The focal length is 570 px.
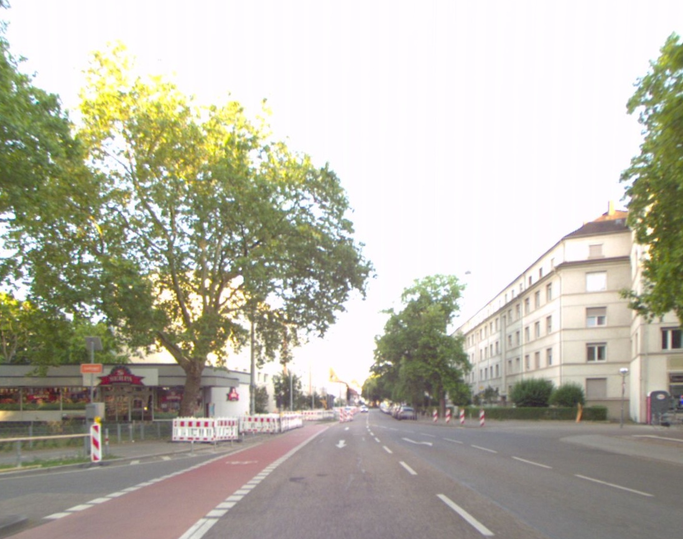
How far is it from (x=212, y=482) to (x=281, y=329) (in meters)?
25.9

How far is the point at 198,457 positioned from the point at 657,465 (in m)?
14.4

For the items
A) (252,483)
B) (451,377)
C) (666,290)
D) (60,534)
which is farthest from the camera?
(451,377)

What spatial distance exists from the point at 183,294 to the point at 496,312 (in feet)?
174

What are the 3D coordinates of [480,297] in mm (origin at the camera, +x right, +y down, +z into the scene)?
(16384, 3472, 68692)

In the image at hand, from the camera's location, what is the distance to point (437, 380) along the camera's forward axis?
2537 inches

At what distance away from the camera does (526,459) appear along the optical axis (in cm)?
1598

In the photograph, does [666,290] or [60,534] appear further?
[666,290]

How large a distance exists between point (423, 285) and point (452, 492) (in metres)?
57.2

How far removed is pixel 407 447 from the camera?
19.7m

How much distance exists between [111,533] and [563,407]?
40.0 m

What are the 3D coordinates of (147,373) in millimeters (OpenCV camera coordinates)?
(-11580, 6089, 33038)

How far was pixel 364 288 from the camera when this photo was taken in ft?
92.4

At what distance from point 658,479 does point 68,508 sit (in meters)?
12.2

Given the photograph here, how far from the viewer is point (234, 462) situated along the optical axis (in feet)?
52.7

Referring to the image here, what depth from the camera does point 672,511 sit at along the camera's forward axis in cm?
805

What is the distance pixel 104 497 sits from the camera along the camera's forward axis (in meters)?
9.79

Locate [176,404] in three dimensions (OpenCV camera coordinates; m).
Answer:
(-11.48, 9.17, 38.01)

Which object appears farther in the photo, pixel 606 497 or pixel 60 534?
pixel 606 497

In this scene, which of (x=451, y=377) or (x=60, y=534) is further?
(x=451, y=377)

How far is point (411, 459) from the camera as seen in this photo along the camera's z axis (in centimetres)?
1566

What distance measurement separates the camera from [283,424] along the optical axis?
36.0m

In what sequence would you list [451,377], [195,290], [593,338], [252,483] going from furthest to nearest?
[451,377] > [593,338] > [195,290] > [252,483]
